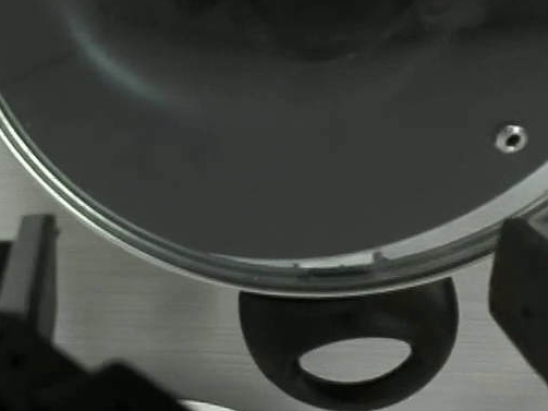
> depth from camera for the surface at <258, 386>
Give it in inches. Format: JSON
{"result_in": 19.4}
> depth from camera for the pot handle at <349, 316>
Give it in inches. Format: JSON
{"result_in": 13.7}
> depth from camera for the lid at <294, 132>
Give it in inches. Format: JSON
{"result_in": 14.2}
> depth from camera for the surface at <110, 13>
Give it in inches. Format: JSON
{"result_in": 13.6}
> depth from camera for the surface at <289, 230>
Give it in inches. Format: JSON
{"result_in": 13.3}
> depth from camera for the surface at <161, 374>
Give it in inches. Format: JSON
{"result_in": 19.0}
